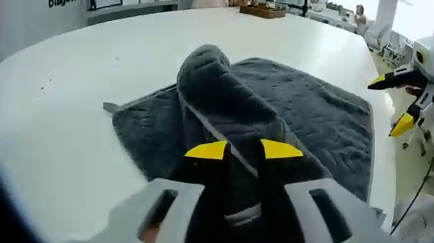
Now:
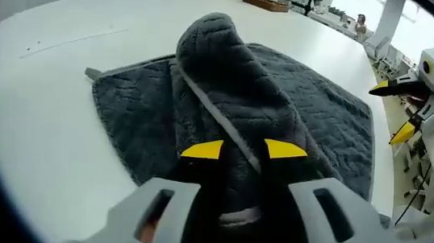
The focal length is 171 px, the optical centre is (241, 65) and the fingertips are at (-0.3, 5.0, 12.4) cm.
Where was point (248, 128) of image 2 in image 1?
[242, 142]
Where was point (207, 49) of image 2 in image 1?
[199, 81]
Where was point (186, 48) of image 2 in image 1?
[182, 82]
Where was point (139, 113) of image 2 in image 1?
[156, 138]
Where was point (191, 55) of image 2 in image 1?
[187, 87]
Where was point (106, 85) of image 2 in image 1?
[125, 117]
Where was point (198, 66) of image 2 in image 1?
[195, 96]
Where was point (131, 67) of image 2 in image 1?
[144, 99]
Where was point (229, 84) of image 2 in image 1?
[222, 107]
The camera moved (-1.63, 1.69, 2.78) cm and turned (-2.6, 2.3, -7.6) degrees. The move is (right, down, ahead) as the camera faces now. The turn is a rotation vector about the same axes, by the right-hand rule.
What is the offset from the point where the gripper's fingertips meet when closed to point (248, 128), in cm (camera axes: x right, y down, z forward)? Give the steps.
Match in image 1: (242, 142)
Lens distortion: too large to triangulate
Depth by eye ≈ 11.8 cm
Right of the camera ≈ 0.5 cm
Down from the camera ≈ 4.6 cm
Offset = (right, down, depth) − fingertips = (0.5, 4.6, 11.8) − (-0.3, 5.0, 12.4) = (0.8, -0.4, -0.6) cm
Would closing now pinch that exact spot? yes
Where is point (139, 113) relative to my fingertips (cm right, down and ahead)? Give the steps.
Match in image 1: (156, 138)
Lens distortion: too large to triangulate
Depth by eye ≈ 13.8 cm
Right of the camera ≈ -9.8 cm
Down from the camera ≈ 4.7 cm
Offset = (right, down, depth) − fingertips = (-9.8, 4.7, 13.8) − (-0.3, 5.0, 12.4) = (-9.5, -0.3, 1.4) cm
Would closing now pinch that exact spot? no
